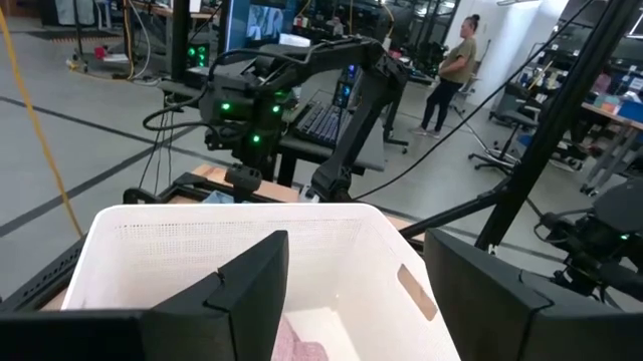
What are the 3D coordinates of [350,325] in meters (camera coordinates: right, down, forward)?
(0.044, 0.238, 0.544)

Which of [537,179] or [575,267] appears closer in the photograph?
[537,179]

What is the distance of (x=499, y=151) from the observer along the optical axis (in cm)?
469.4

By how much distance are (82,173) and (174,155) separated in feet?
2.304

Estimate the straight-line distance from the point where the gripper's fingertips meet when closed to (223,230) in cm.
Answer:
36.5

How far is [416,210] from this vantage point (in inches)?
117.00

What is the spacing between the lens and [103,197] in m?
2.159

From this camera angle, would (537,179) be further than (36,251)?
No

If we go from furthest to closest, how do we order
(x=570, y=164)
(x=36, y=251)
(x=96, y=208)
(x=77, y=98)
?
1. (x=570, y=164)
2. (x=77, y=98)
3. (x=96, y=208)
4. (x=36, y=251)

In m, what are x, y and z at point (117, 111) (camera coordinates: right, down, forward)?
(-2.185, -0.758, 3.399)

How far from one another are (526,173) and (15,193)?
266.6 cm

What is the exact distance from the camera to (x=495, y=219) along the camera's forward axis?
27.81 inches

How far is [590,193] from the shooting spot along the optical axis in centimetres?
441.5

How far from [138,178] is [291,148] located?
1.851 meters

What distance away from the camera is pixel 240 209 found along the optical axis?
1.435 ft

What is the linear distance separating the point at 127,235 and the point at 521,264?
3031 mm

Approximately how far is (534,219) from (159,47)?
5558mm

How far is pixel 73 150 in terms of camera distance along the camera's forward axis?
256.7 cm

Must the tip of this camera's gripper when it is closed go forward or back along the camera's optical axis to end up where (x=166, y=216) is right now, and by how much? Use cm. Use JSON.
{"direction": "forward", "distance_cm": 29.4}

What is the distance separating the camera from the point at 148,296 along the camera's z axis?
0.439 metres

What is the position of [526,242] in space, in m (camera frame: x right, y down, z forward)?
(1.905, 0.552, 3.028)

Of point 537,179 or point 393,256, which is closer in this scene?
point 393,256

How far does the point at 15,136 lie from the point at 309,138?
9.067ft

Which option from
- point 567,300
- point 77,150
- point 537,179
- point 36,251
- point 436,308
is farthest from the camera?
point 77,150

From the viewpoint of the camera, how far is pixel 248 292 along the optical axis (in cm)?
6.7

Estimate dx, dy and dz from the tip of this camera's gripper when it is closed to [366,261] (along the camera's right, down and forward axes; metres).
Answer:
(0.057, 0.105, 0.407)

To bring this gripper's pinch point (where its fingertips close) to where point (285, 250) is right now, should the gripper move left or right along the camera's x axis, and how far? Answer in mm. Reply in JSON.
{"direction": "left", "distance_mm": 22}
